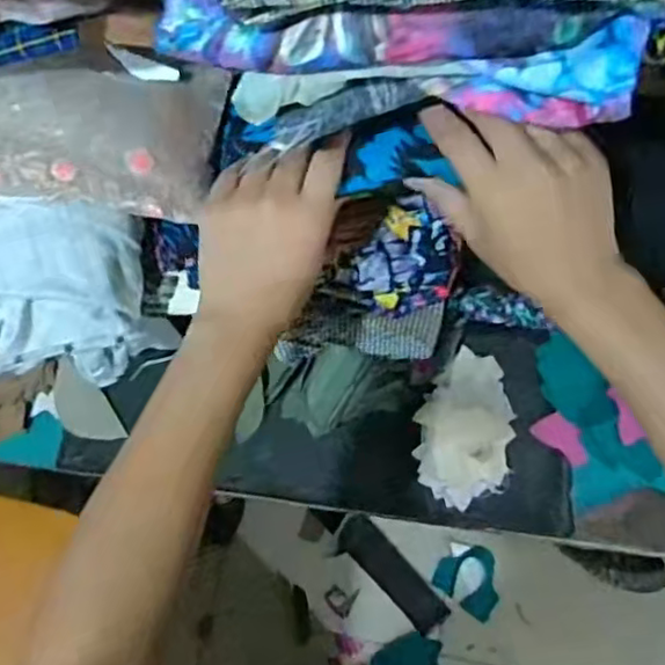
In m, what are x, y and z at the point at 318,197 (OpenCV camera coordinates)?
(-0.008, -0.074, 0.415)

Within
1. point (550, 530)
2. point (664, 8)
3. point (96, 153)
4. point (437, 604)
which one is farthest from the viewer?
point (437, 604)

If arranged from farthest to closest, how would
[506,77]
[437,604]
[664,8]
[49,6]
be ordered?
[437,604]
[49,6]
[506,77]
[664,8]

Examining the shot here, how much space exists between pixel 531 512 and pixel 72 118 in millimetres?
569

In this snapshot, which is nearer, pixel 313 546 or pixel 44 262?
pixel 44 262

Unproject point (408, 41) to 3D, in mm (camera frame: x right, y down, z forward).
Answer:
(31, -120, 318)

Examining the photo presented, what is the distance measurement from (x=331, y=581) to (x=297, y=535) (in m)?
0.105

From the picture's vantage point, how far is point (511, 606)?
1.342m

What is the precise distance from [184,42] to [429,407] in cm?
53.8

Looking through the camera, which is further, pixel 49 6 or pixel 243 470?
pixel 243 470

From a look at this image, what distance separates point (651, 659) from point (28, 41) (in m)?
1.374

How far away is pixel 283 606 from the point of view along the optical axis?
1.338 meters

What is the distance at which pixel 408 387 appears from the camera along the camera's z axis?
81.8cm

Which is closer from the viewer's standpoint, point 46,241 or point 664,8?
point 664,8

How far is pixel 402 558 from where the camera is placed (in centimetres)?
135.1

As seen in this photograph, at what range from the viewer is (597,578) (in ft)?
4.389

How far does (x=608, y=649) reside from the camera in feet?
4.303

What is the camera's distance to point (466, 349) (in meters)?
0.857

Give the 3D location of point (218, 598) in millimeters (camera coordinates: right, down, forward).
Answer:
(-213, 496, 1352)

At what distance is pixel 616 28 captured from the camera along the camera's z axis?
30.3 centimetres

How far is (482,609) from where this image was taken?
133.4cm

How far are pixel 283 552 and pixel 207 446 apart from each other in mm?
1049

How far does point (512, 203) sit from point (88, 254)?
0.292m
